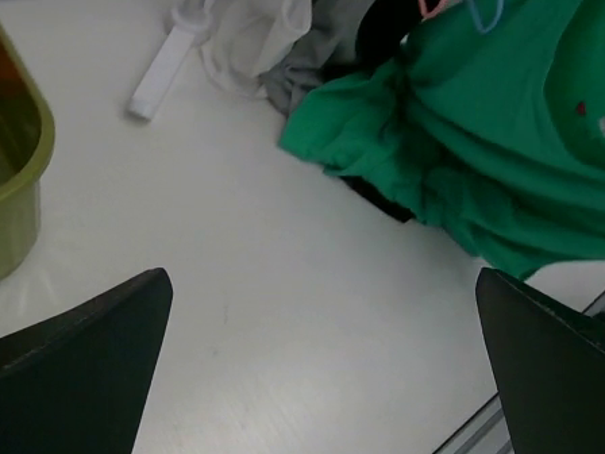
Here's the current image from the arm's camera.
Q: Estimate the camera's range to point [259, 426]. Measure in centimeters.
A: 50.3 centimeters.
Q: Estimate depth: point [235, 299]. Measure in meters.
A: 0.557 meters.
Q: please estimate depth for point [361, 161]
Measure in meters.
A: 0.655 meters.
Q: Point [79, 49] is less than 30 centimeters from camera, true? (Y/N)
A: N.
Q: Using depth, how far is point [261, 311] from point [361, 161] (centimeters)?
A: 22.6 centimeters.
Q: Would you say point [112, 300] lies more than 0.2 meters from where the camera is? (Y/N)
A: N.
